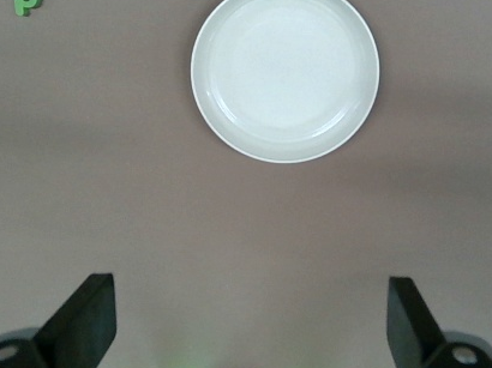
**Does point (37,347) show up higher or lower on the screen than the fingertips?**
lower

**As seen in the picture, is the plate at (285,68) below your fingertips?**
no

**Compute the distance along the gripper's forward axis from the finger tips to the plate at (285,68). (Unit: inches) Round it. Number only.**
14

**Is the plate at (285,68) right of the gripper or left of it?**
right

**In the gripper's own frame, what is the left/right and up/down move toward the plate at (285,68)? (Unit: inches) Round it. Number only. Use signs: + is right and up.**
1, 3

